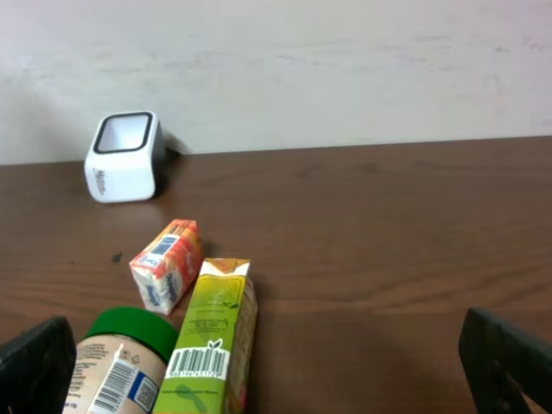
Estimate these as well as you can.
Could you work out how far sideways the hand must move to line up with the jar?
1: 79 mm to the right
2: 79 mm to the left
2
fingertips to the jar, forward component along the tool axis only?
1: 29 mm
2: 98 mm
3: 54 mm
4: 178 mm
2
